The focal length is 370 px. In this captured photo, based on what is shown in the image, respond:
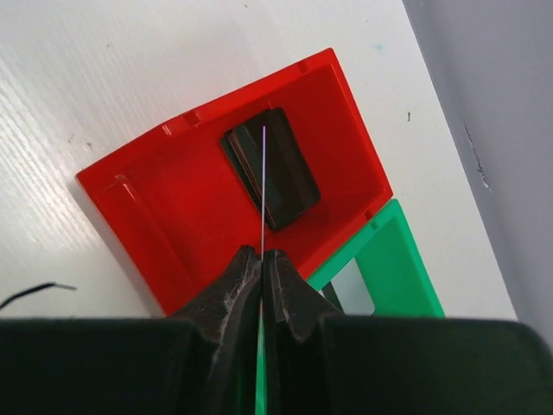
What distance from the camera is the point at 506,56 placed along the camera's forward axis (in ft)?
1.396

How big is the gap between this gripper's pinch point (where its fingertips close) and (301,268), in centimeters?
8.5

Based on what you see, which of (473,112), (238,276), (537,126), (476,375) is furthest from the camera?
(473,112)

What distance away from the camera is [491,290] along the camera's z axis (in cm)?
51.5

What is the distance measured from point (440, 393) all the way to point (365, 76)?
1.318 ft

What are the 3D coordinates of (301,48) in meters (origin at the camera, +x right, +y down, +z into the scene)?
(0.023, -0.146, 0.342)

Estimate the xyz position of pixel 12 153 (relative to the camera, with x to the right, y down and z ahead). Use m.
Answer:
(-0.152, -0.031, 0.209)

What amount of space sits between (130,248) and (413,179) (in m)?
0.327

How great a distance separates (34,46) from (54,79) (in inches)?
0.83

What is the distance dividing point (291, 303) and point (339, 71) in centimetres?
21.2

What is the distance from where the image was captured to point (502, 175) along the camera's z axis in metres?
0.499

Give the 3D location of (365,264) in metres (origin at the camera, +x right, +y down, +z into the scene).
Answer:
(0.077, 0.050, 0.328)

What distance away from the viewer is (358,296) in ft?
1.097

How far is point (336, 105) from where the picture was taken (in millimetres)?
268

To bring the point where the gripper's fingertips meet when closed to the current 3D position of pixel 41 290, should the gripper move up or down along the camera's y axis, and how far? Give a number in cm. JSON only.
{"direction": "down", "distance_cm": 3.1}

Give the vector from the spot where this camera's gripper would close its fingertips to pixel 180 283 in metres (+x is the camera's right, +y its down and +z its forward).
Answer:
(-0.051, 0.027, 0.069)

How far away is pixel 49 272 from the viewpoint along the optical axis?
0.712 ft

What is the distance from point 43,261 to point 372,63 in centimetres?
35.6

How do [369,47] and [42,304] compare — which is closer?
[42,304]

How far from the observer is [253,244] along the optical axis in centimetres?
29.7

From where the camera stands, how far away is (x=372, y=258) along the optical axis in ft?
1.040

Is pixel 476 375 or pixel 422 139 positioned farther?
pixel 422 139

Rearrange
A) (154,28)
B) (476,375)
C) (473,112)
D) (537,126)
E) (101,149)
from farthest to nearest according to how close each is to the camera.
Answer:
(473,112) → (537,126) → (154,28) → (101,149) → (476,375)

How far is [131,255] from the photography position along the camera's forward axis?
217 millimetres

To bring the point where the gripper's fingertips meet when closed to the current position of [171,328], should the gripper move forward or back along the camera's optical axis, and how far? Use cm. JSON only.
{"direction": "back", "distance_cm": 11.6}

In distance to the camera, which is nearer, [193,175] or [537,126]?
[193,175]

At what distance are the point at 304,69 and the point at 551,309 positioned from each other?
0.531 metres
